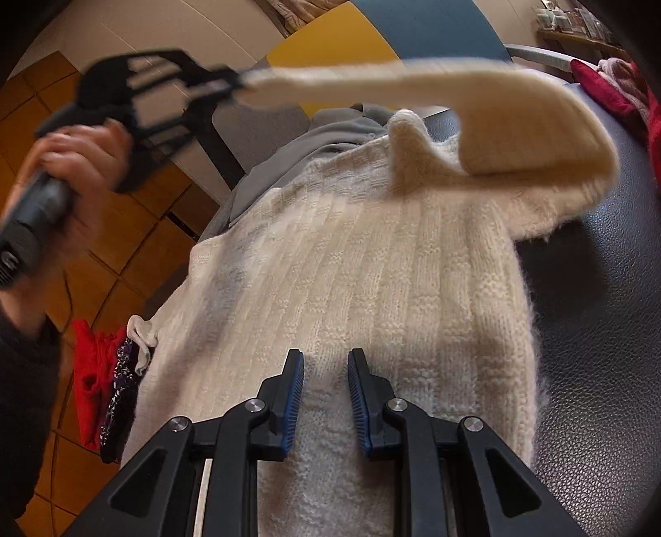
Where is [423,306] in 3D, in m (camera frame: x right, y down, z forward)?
(0.050, 0.009, 0.123)

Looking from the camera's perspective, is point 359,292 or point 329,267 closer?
point 359,292

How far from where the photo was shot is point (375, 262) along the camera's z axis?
0.540 ft

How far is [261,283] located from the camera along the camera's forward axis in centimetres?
23.4

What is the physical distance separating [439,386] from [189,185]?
5.412 ft

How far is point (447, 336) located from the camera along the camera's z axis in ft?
0.341

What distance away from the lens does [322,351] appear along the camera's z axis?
146mm

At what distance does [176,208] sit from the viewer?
3.888 ft

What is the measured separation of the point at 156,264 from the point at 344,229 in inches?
47.73

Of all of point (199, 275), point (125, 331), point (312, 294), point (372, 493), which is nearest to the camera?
point (372, 493)

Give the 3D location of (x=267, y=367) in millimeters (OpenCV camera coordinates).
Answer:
(-39, 53, 163)

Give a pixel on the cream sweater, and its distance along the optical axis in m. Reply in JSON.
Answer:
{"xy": [364, 281], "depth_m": 0.160}

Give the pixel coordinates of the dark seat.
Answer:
(598,330)

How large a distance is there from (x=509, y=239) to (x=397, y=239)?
7.7cm

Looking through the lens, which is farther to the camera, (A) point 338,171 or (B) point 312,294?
(A) point 338,171

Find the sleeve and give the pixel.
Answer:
(474, 108)

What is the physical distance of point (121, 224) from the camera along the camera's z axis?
0.948m

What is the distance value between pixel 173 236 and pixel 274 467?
4.419ft

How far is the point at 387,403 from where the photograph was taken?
80 mm

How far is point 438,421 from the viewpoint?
0.073 meters
